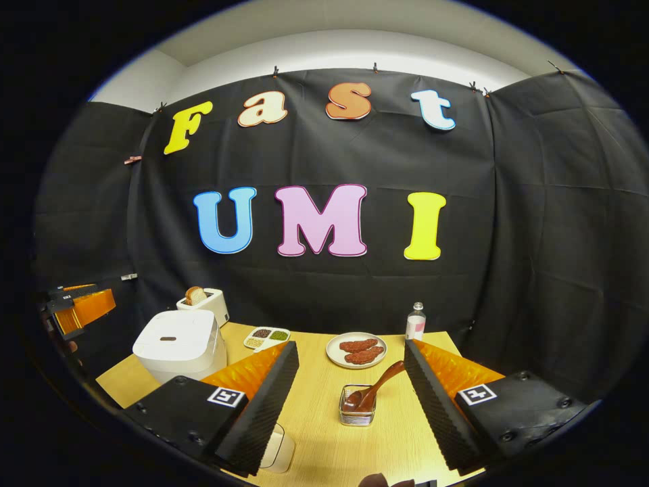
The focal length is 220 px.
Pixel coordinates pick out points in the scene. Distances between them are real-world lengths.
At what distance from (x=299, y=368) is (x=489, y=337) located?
0.820 metres

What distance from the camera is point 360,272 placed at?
0.826 m

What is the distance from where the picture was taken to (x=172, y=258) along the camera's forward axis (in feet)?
2.739

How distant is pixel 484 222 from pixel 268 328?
3.379 feet

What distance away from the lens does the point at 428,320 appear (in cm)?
80.7

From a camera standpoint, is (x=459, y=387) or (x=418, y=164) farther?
(x=418, y=164)

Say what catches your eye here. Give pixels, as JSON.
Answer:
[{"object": "chopstick holder", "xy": [356, 414]}, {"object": "wooden table", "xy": [322, 419]}]

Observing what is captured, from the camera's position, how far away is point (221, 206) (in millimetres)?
850

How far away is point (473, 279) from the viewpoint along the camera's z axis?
0.767m

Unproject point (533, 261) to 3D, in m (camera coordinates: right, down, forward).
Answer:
(0.790, 0.072, 0.529)

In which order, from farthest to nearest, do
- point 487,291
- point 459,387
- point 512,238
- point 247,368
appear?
point 487,291
point 512,238
point 247,368
point 459,387

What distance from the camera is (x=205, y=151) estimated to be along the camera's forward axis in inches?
31.69

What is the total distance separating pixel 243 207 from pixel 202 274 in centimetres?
40.5

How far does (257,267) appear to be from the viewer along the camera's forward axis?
87.2cm

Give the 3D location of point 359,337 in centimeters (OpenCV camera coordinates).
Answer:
(11.5, 37.1, 67.8)

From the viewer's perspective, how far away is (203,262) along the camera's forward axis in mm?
878

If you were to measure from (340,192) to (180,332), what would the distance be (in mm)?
756

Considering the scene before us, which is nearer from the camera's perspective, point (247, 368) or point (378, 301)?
point (247, 368)
